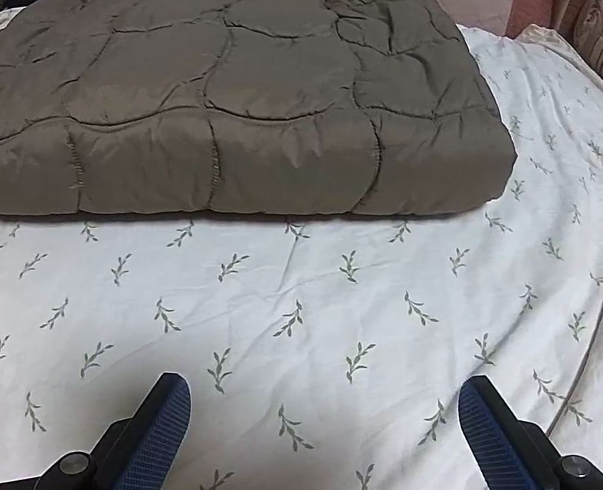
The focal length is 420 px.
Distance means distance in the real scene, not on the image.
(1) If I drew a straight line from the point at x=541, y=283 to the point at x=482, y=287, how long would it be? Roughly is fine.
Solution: Roughly 5 cm.
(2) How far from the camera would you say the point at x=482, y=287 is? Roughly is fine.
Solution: Roughly 26 cm.
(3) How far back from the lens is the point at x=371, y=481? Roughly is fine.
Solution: Roughly 19 cm.
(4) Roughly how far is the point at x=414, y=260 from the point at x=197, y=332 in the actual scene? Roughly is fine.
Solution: Roughly 15 cm.
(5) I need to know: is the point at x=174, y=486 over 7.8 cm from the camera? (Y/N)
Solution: Y.
